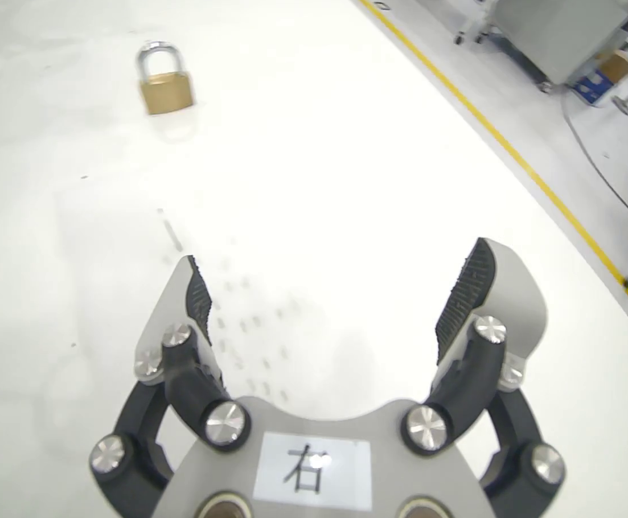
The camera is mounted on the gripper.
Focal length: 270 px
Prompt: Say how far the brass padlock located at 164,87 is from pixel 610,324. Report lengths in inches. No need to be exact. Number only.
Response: 21

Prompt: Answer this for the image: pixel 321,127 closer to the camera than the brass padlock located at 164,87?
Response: No.

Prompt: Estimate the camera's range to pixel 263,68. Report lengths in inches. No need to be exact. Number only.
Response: 12

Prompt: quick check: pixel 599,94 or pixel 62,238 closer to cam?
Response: pixel 62,238

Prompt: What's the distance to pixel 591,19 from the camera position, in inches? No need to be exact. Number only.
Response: 64

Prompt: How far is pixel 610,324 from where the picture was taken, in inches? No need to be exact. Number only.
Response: 11

